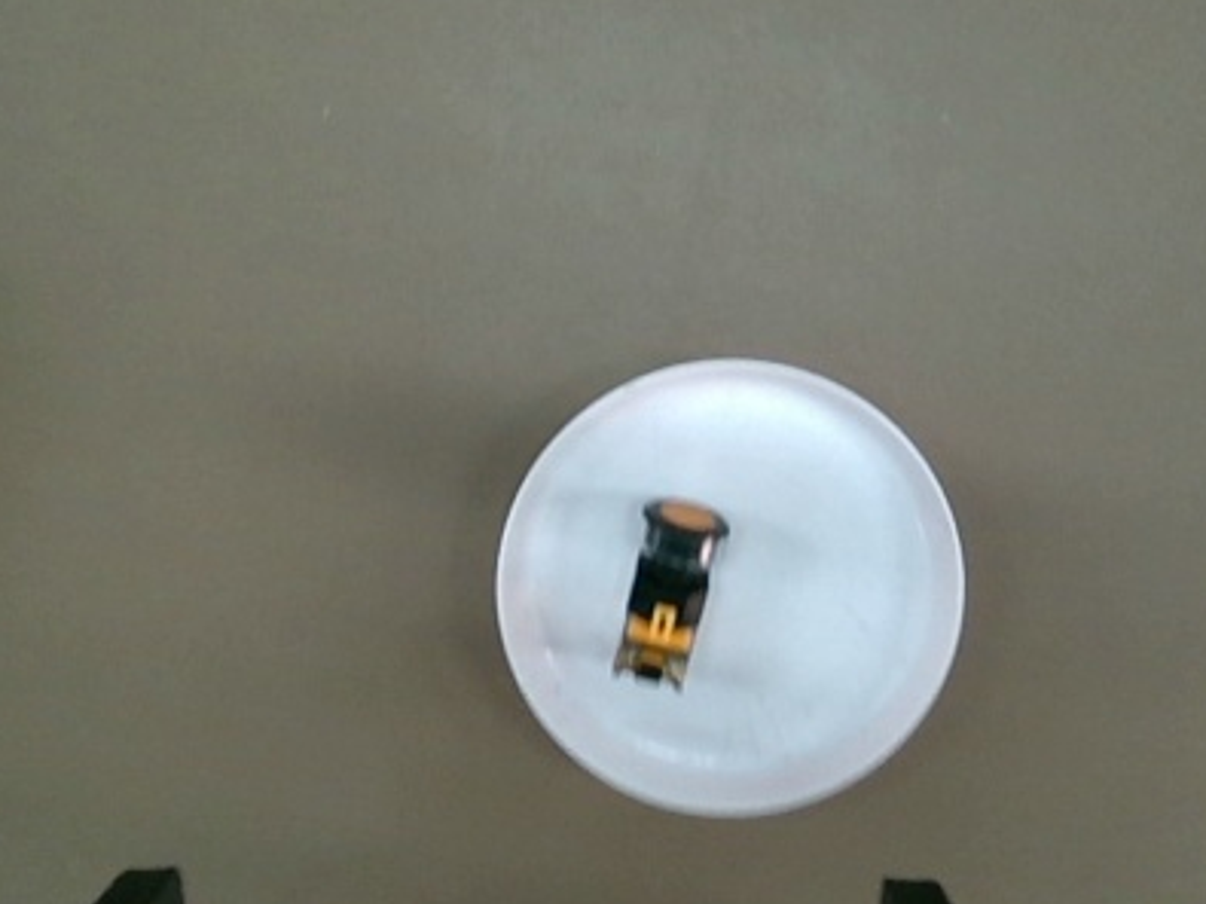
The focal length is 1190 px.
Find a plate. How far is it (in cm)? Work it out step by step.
Location: (828, 639)
Endpoints: (499, 587), (963, 587)
Apparent span = 963 − 499 = 464 px
Real span ≈ 18.5 cm
Distance from the camera = focal length × real span / apparent span = 1190 × 18.5 / 464 = 47.4 cm
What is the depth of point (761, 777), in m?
0.489
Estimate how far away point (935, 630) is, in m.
0.472
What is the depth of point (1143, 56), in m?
0.447
